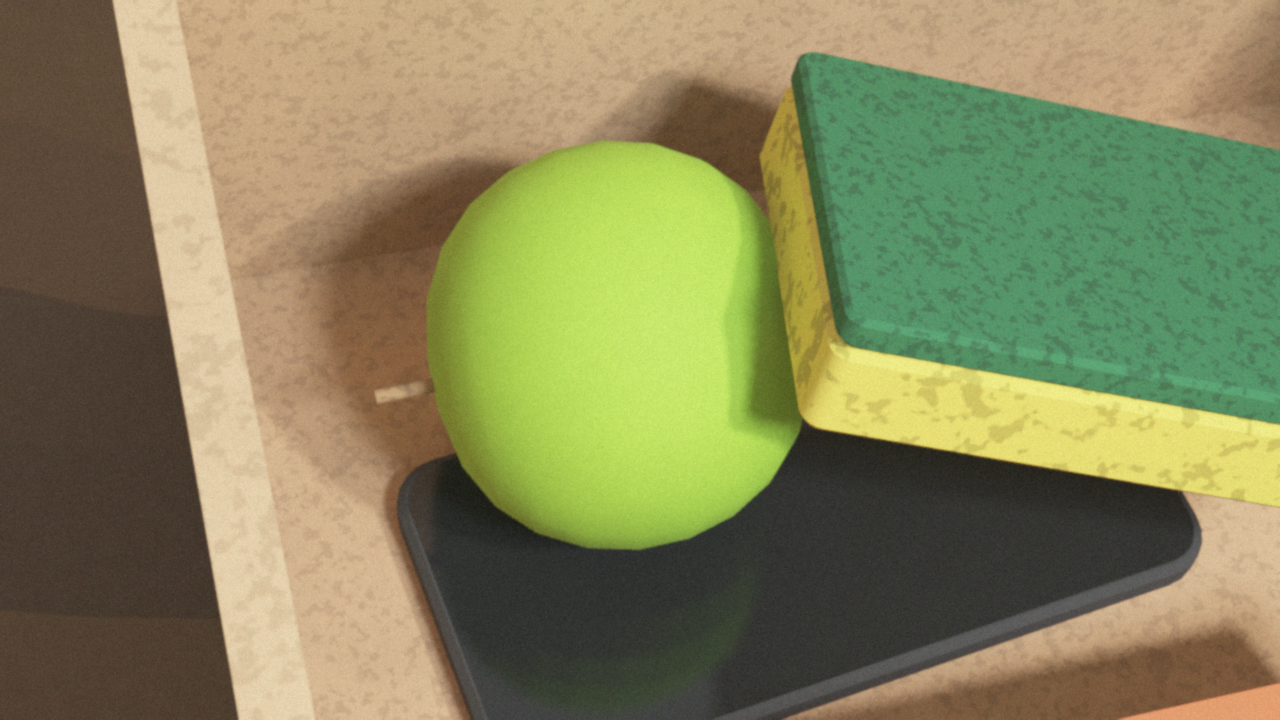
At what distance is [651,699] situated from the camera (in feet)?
1.300

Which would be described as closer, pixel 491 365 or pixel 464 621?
pixel 491 365

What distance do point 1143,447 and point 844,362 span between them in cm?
5.3

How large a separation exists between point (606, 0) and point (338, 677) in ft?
0.429

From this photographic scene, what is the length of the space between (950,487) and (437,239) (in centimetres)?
11.4

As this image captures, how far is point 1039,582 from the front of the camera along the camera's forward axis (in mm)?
414

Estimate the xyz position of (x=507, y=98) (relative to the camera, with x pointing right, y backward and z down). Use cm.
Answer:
(-2.5, -41.9, -4.9)

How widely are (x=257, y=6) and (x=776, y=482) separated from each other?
129 millimetres

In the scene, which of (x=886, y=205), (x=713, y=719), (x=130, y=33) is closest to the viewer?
(x=130, y=33)

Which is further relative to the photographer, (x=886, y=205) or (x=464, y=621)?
(x=464, y=621)

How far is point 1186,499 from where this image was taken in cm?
42.7

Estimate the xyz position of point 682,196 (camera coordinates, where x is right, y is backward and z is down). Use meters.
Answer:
(0.007, -0.369, -0.027)

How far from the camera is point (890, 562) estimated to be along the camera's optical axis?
16.29 inches

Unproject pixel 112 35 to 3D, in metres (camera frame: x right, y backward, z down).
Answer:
(-0.113, -0.481, -0.070)

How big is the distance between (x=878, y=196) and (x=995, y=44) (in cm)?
9.9

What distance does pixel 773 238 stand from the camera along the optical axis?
1.244 ft

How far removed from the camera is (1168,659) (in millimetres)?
416

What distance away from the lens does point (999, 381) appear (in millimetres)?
343

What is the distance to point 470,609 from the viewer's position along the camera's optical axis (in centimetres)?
40.3

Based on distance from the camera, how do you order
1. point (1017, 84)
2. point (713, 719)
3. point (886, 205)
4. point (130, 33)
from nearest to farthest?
point (130, 33)
point (886, 205)
point (713, 719)
point (1017, 84)

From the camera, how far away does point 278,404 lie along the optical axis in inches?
17.01

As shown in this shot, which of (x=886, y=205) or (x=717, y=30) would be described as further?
(x=717, y=30)
